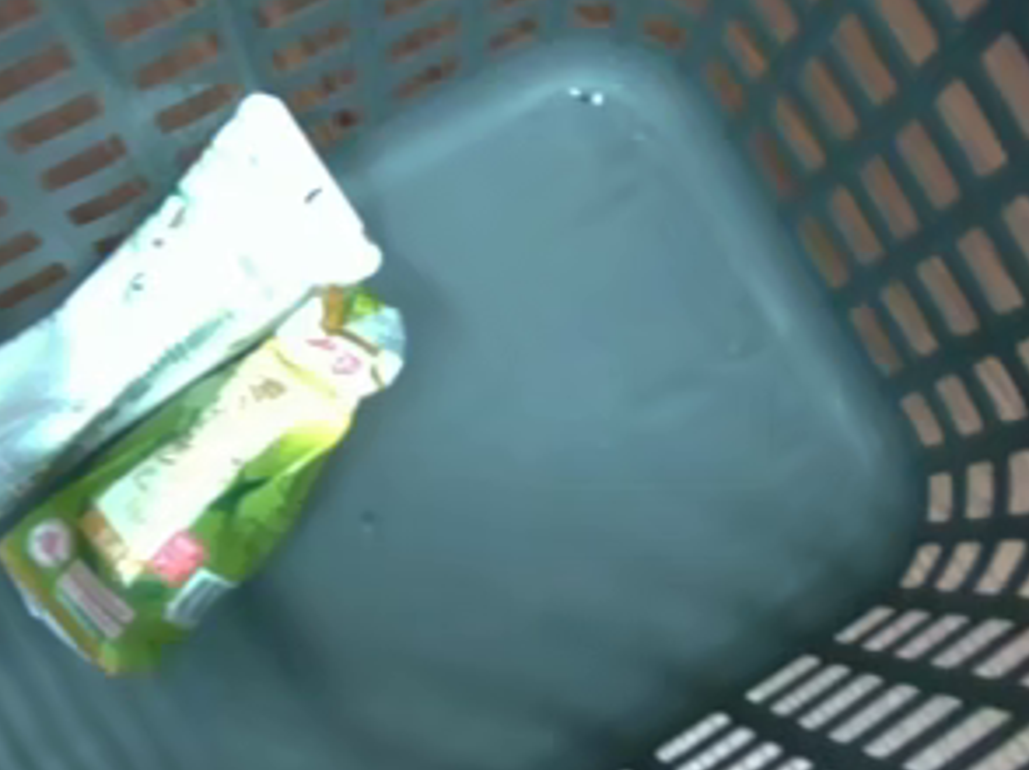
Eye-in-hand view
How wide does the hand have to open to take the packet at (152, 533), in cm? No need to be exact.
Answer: A gripper closing on the packet at (152, 533) needs an opening of about 5 cm.
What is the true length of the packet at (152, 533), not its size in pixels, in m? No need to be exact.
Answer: At its longest, the packet at (152, 533) measures roughly 0.14 m.
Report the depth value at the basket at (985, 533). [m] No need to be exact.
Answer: The depth of the basket at (985, 533) is 0.36 m.
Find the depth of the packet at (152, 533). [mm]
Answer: From the lens, the packet at (152, 533) is about 332 mm away.
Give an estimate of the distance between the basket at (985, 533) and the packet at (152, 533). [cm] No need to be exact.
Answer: A string stretched from the basket at (985, 533) to the packet at (152, 533) would measure 25 cm.
